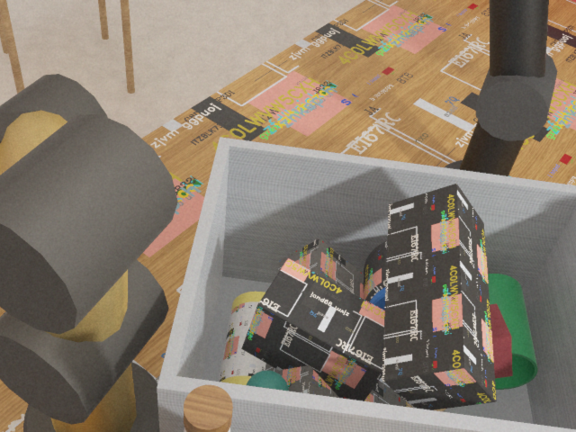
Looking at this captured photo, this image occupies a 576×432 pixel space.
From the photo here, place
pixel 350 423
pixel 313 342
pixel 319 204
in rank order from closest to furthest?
pixel 350 423 → pixel 313 342 → pixel 319 204

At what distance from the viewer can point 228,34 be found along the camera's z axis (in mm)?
2870

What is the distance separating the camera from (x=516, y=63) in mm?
818

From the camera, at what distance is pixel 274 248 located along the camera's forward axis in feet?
2.688

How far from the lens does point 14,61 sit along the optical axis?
2.236 m

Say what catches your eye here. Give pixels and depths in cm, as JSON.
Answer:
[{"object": "box", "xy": [319, 331], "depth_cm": 59.5}]

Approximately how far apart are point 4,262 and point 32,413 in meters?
0.309

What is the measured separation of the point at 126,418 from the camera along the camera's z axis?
25.69 inches

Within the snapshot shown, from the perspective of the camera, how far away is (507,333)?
639mm

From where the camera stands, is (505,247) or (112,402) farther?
(505,247)

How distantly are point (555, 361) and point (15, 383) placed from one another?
0.540 m

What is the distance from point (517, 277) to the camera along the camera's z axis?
0.818 metres

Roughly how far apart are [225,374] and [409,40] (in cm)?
85.3

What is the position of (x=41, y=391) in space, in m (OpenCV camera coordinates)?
(-0.199, 0.142, 0.547)

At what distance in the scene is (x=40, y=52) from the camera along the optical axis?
2.640 m

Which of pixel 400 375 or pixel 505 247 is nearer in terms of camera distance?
pixel 400 375

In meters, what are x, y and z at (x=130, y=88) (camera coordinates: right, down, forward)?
(-0.579, -0.469, 2.503)

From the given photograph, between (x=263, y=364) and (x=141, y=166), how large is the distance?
12.44 inches
